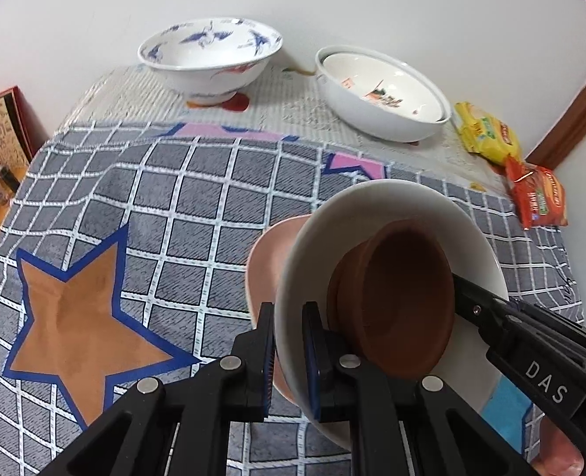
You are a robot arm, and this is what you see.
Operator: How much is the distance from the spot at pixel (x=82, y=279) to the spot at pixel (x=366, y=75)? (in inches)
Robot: I'd say 17.8in.
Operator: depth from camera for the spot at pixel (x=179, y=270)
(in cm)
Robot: The camera is 20.3cm from the spot at pixel (x=179, y=270).
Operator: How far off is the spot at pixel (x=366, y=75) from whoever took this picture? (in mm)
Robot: About 361mm from the camera.
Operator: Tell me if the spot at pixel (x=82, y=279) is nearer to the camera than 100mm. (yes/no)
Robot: no
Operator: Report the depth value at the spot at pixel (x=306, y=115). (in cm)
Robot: Approximately 32.5cm.
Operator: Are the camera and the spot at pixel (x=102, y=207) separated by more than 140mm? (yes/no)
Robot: yes
